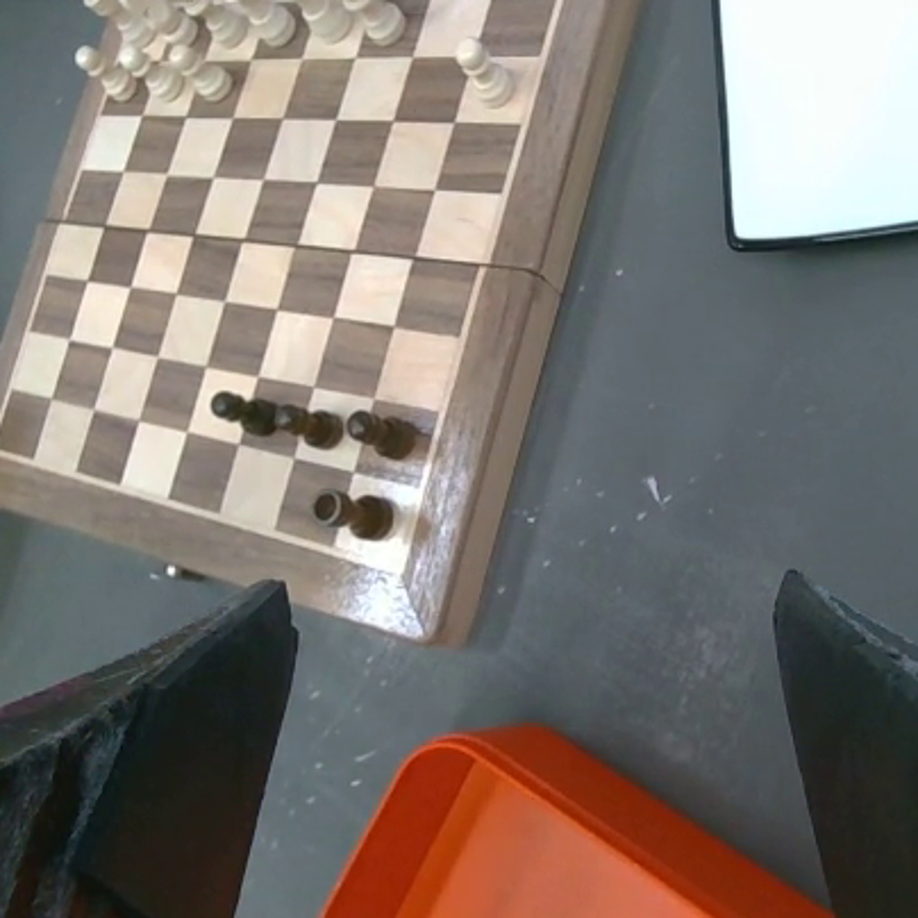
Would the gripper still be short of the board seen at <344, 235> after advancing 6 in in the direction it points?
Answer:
yes
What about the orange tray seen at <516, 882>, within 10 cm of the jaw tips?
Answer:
no
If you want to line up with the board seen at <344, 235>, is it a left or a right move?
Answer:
left
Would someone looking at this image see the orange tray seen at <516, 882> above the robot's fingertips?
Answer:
no
